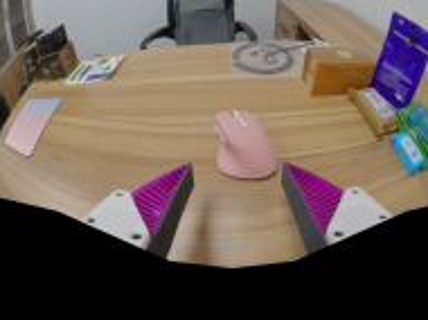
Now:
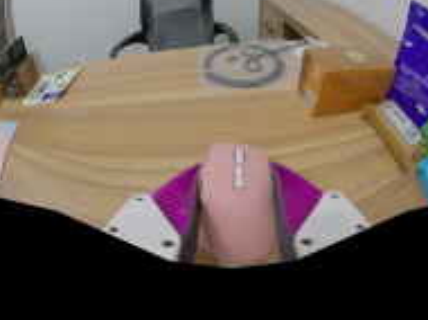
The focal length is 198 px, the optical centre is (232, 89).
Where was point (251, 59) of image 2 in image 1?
[268, 54]
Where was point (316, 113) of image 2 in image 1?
[313, 93]
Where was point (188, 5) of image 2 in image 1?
[212, 5]
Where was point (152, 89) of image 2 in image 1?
[194, 72]
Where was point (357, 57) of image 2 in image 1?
[344, 55]
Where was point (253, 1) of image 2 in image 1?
[270, 3]
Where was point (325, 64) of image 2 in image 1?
[319, 58]
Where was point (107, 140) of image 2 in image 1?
[163, 106]
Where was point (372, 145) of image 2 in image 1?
[354, 117]
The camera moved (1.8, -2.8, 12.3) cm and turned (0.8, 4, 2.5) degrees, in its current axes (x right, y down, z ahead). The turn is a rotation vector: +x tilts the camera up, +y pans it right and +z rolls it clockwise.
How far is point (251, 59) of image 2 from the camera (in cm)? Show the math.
In image 1: (268, 54)
Lens distortion: small
Corrected for the turn = (268, 54) rotated by (-0.8, -4, -2.5) degrees = (252, 56)
Parallax in y = 56 − 59 = -3 px, too small to triangulate
Depth ≈ 39.1 cm
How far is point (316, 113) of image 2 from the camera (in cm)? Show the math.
In image 1: (313, 93)
Lens distortion: too large to triangulate
Depth ≈ 25.5 cm
